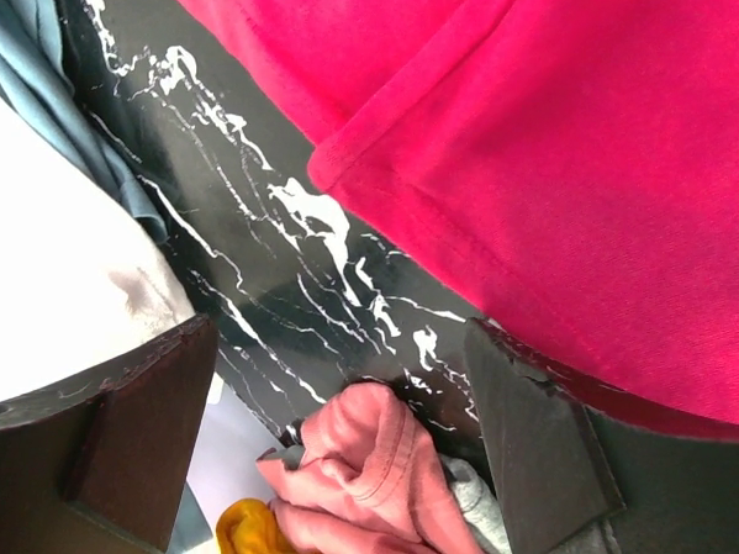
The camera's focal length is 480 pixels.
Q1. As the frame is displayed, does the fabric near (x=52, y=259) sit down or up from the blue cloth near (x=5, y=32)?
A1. down

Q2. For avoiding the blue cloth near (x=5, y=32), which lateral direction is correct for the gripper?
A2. right

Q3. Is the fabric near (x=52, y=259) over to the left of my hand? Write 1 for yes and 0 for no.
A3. 1

